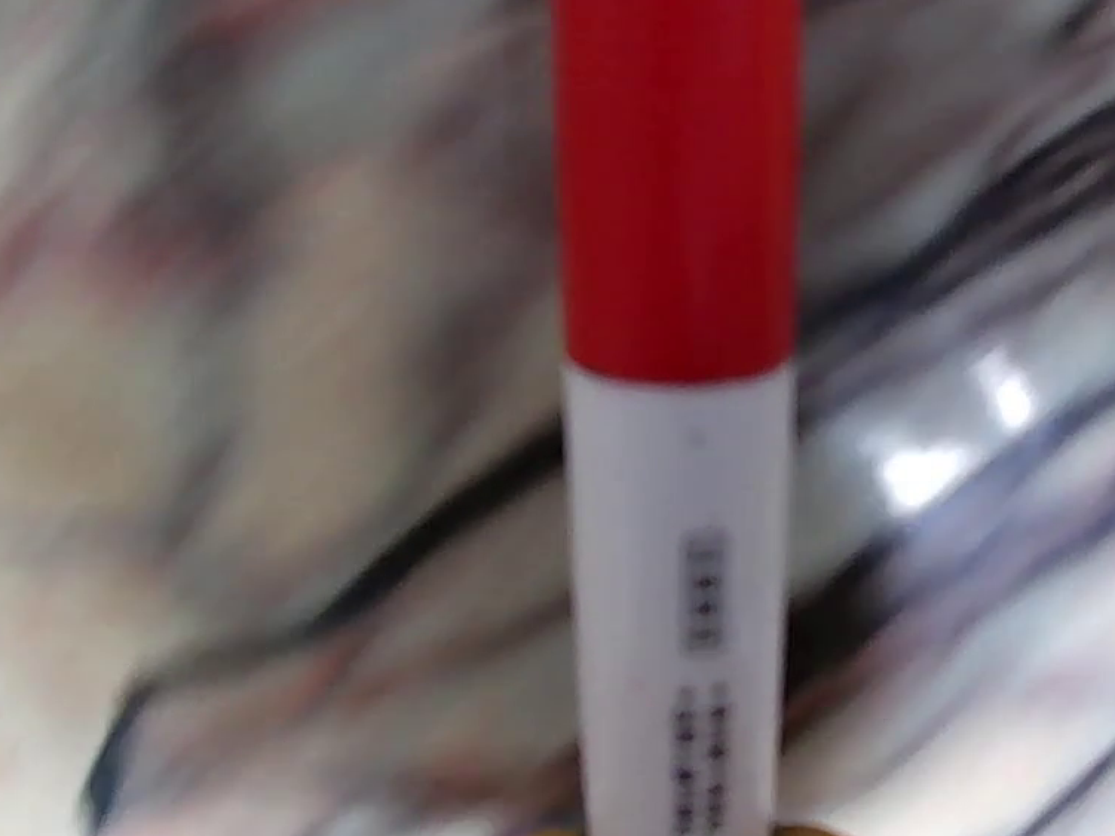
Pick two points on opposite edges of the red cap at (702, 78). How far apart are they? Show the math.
Actual size ≈ 1.5 cm
Edge pixels: (555, 82), (799, 76)
Size in pixels = √((799 − 555)² + (82 − 76)²) = 244 px
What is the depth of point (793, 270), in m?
0.06
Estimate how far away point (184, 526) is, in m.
0.09
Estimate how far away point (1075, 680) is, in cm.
9.6
